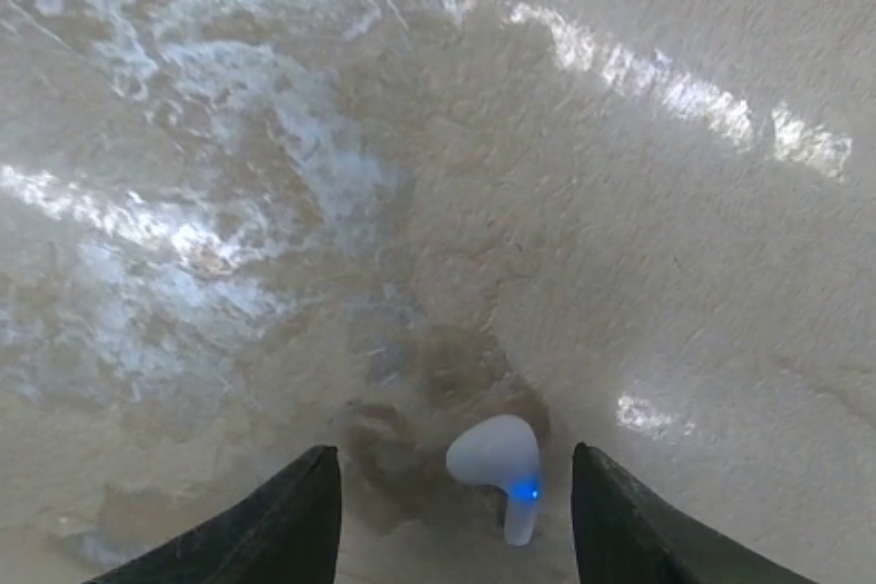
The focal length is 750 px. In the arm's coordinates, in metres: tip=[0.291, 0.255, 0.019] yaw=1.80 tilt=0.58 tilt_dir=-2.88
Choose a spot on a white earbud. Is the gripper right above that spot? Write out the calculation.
White earbud: pixel (495, 455)
Spot straight below the gripper: (455, 444)
Offset right in the picture ≈ 0.009 m
Offset up in the picture ≈ -0.003 m
Picture right, in the arm's axes = (cos(yaw), sin(yaw)) = (cos(1.80), sin(1.80)) = (-0.227, 0.974)
Picture up, in the arm's axes = (-sin(yaw), cos(yaw)) = (-0.974, -0.227)
Move = offset right · picture right + offset up · picture up = 0.009 · (-0.227, 0.974) + (-0.003) · (-0.974, -0.227) = (0.001, 0.009) m
New position = tip + move = (0.291, 0.255) + (0.001, 0.009) = (0.292, 0.264) m
Distance to move = √(0.001² + 0.009²) = 0.009 m
Lined up (within 0.02 m)? 0.009 < 0.02, so yes
